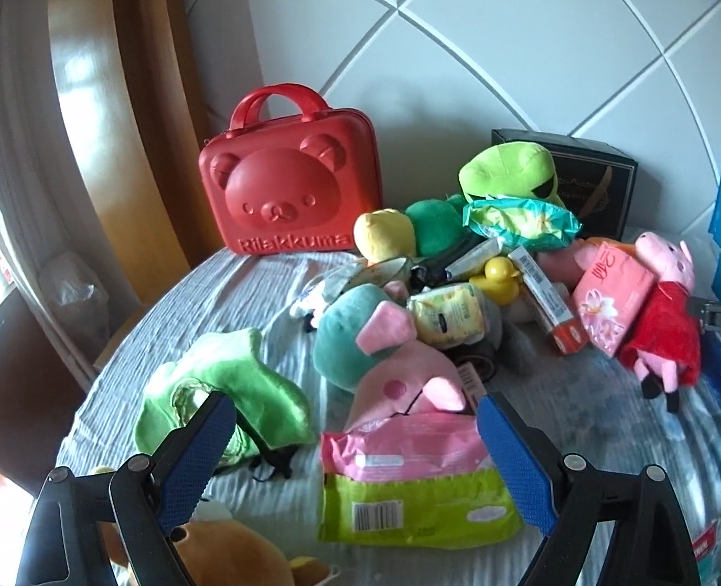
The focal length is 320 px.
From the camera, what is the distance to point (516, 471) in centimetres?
7.4

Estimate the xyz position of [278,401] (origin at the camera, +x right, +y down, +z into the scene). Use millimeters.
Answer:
(-62, 82, 231)

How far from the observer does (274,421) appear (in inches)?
9.54

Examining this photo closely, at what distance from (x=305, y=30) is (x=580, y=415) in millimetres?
773

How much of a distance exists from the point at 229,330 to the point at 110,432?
0.237 m

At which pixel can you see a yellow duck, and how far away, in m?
(502, 278), 0.322 m

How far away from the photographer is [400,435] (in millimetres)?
221

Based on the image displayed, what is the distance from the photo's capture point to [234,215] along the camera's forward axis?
513mm

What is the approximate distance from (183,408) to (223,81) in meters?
0.682

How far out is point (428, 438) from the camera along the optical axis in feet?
0.714

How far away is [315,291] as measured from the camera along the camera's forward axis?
379 mm

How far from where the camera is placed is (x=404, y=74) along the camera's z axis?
522mm

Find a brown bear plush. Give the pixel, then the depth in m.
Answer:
[238, 569], 0.128 m

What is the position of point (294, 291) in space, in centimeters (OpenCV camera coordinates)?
(-10.1, -0.3, 48.7)

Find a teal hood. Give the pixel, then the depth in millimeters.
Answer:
(348, 340), 295 millimeters

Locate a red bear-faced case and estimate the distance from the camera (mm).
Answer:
[289,191], 465 mm

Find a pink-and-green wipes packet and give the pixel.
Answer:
(416, 479)

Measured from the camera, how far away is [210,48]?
51.7cm

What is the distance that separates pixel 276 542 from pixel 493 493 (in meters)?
0.186

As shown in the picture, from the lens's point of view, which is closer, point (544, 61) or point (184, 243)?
point (544, 61)

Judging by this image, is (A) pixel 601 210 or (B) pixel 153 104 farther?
(B) pixel 153 104

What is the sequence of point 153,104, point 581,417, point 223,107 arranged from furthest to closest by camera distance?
point 223,107
point 153,104
point 581,417
